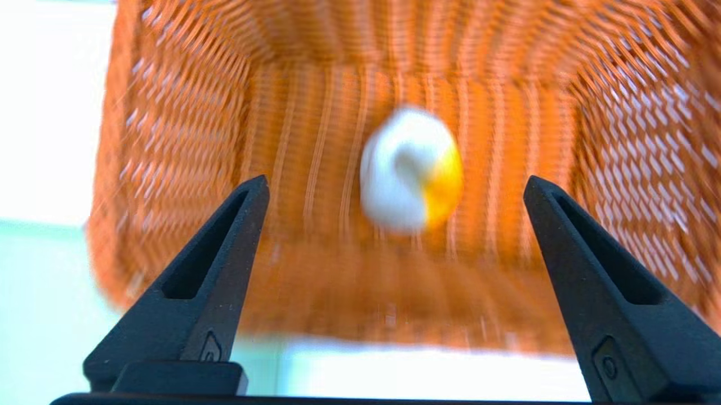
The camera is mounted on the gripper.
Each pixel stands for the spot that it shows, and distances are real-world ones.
Question: How far is point x=272, y=112 to point x=79, y=373? A rough figure will do.
Answer: 23 centimetres

Question: Tell me the distance from the viewpoint to point x=25, y=115. A rough figure will do.
Answer: 27 centimetres

Question: does point x=65, y=333 sit further than 40 centimetres away from the lens
Return a boolean.
Answer: false

Question: What depth does the camera see point x=79, y=373 at? A rough figure will do.
Answer: 25 centimetres

